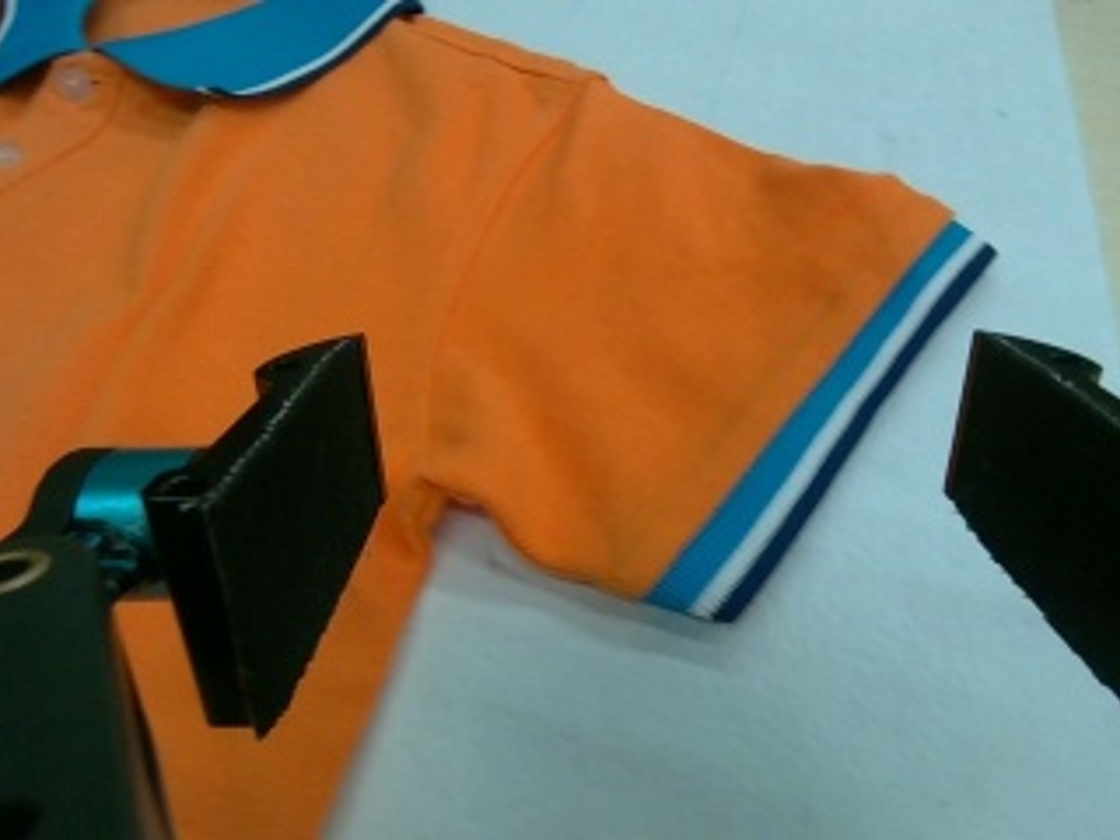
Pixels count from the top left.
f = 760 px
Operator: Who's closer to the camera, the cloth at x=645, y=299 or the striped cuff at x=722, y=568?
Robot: It's the striped cuff.
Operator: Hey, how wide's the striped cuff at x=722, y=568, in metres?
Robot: Maybe 0.016 metres.
